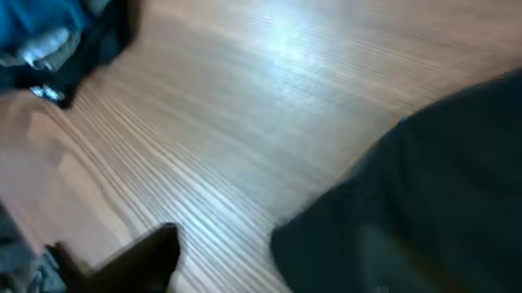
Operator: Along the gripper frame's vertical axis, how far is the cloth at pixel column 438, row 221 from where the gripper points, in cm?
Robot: Down 6.3cm.
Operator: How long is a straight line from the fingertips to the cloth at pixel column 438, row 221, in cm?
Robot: Roughly 14.8cm.
